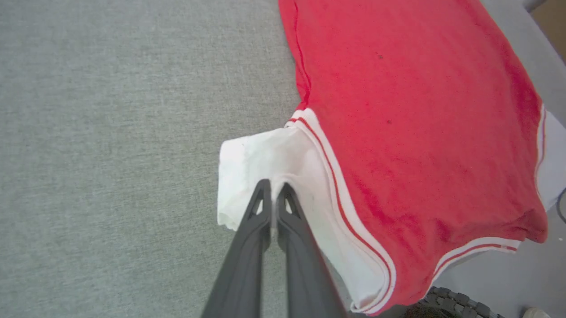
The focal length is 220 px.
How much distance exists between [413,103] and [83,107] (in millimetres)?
256

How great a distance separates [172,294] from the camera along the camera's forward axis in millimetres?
134

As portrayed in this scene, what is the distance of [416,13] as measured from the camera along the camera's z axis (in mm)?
237

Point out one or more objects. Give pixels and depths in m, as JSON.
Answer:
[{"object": "treaded wheel", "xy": [458, 304], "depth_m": 0.403}]

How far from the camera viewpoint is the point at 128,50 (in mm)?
148

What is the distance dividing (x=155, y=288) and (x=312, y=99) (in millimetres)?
162

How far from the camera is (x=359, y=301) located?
139 millimetres

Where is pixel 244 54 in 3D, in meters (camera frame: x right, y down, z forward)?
(-0.030, -0.081, 0.169)

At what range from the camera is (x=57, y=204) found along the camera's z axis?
0.122 m

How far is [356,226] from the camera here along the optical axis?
5.84 inches

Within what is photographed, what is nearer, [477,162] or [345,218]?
[345,218]

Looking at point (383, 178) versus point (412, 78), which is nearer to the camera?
point (383, 178)

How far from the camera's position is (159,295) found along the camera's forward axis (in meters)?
0.132

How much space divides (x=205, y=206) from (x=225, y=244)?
0.027 metres

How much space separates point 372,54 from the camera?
20.3 cm

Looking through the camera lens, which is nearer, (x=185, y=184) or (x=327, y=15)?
(x=185, y=184)

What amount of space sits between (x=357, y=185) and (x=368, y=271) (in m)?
0.058

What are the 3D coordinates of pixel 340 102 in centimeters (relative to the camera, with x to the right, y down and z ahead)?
(4.6, -4.7, 18.1)
